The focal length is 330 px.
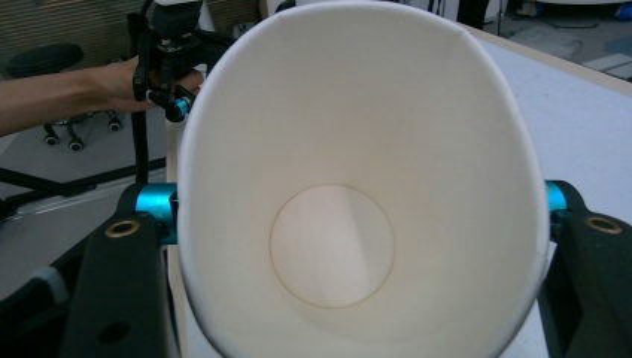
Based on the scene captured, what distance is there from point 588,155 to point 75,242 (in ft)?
5.071

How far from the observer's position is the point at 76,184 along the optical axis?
1.491 metres

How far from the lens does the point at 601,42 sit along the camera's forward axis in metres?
1.822

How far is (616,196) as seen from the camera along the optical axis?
0.261m

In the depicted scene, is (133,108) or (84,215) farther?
(84,215)

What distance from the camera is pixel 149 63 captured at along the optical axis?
0.341m

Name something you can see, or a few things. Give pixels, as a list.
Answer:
- cup [358,202]

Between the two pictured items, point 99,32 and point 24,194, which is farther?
point 99,32

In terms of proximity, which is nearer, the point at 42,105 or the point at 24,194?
the point at 42,105

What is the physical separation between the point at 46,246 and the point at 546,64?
5.381ft

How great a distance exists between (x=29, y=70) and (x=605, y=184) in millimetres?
2150

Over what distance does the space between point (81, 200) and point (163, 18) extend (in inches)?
57.11

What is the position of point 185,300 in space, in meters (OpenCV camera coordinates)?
(-0.097, 0.091, 0.240)

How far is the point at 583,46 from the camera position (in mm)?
1808

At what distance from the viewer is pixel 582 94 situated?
1.234 ft

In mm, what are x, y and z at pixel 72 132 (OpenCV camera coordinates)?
(-1422, -271, 1878)

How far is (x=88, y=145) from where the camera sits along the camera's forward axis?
1803 millimetres

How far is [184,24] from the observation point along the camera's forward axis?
349mm
